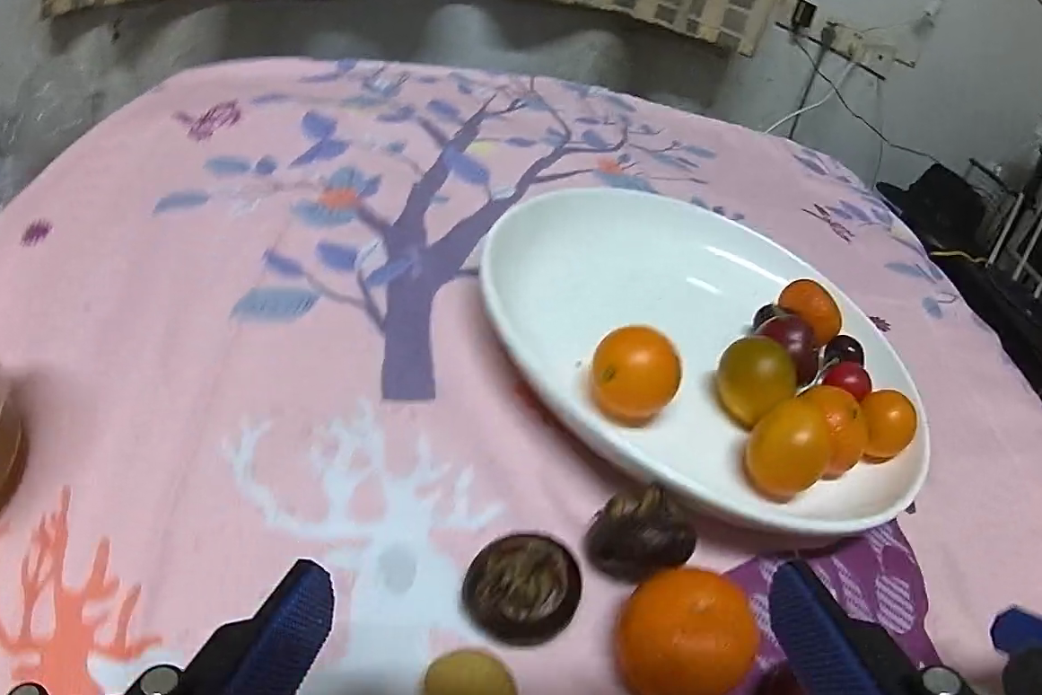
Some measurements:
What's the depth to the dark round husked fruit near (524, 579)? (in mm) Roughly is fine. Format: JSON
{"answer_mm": 165}

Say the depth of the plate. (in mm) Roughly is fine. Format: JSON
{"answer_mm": 306}

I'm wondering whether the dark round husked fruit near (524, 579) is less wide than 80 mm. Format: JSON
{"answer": true}

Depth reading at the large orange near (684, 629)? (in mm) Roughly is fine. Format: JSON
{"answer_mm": 149}

